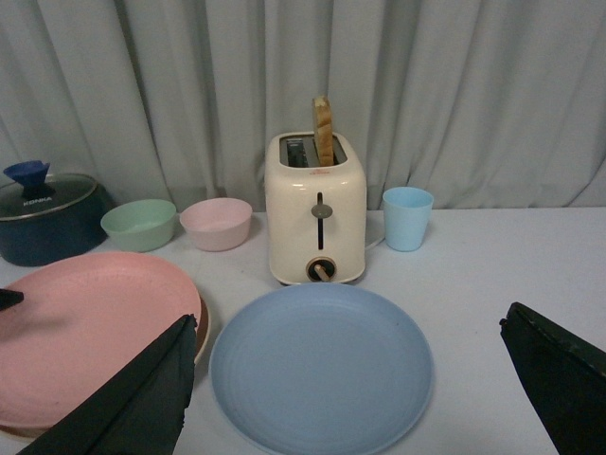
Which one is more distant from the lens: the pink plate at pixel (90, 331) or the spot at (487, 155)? the spot at (487, 155)
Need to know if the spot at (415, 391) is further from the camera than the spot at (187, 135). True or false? false
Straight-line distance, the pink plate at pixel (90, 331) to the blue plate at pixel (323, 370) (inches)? 11.1 in
